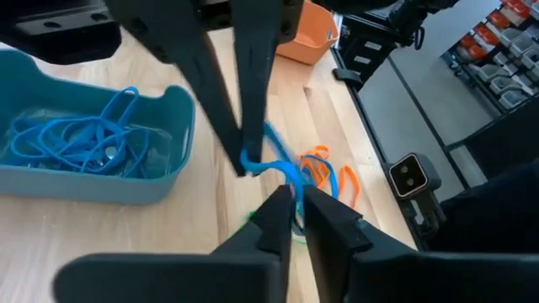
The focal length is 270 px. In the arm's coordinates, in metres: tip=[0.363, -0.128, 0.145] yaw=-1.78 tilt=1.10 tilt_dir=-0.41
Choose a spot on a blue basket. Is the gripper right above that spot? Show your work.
Blue basket: pixel (161, 160)
Where the gripper would land: (215, 293)
Gap right in the image ≈ -0.069 m
Gap up in the image ≈ 0.107 m
Image right, in the arm's axes = (cos(yaw), sin(yaw)) = (cos(-1.78), sin(-1.78)) = (-0.208, -0.978)
Image up, in the arm's axes = (-sin(yaw), cos(yaw)) = (0.978, -0.208)
Move = gap right · image right + gap up · image up = -0.069 · (-0.208, -0.978) + 0.107 · (0.978, -0.208) = (0.119, 0.045) m
Goal = tip + move = (0.363, -0.128) + (0.119, 0.045) = (0.482, -0.083) m
Distance to move = √(0.119² + 0.045²) = 0.127 m
Lined up (within 0.02 m)? 0.127 ≥ 0.02, so no
